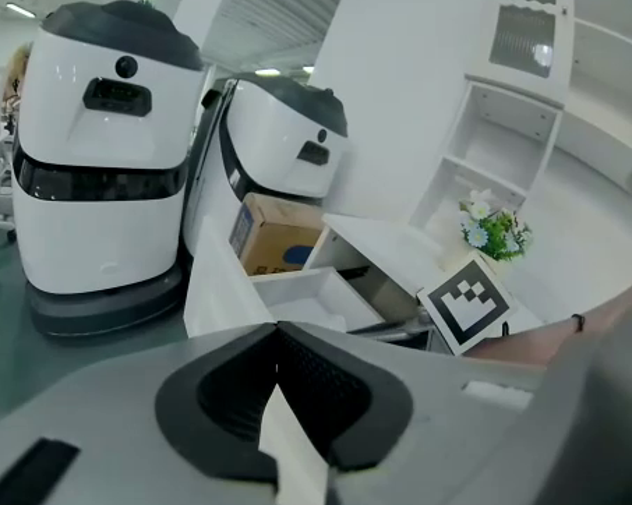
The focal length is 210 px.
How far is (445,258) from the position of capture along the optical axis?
1.515 feet

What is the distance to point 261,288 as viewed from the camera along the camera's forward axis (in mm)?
362

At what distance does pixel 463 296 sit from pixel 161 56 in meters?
0.705

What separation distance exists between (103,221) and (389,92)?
1.289 m

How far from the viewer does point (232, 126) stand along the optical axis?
0.639 m

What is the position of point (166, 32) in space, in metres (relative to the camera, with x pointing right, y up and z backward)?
(-0.342, 0.524, -0.255)

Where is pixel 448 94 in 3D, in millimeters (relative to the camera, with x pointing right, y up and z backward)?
(592, 626, -684)

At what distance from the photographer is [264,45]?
9.515ft

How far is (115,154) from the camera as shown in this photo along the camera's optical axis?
1.105ft

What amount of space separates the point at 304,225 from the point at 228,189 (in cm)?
35.2

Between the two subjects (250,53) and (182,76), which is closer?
(182,76)

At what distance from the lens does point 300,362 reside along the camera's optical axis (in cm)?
9.3

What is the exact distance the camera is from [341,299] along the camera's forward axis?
1.556 feet

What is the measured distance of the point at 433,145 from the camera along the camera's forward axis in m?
0.777

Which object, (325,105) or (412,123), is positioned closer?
(325,105)

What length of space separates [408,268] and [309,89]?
2.181ft

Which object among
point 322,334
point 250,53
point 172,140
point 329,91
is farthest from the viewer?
point 250,53

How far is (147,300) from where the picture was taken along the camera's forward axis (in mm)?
628

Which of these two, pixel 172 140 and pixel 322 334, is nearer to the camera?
pixel 322 334

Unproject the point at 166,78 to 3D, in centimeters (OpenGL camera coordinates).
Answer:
(-36.0, 42.5, -32.7)

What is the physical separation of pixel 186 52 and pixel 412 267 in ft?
2.447

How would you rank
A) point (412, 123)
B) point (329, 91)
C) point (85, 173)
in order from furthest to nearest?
point (412, 123) → point (329, 91) → point (85, 173)

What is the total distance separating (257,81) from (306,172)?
1.285ft
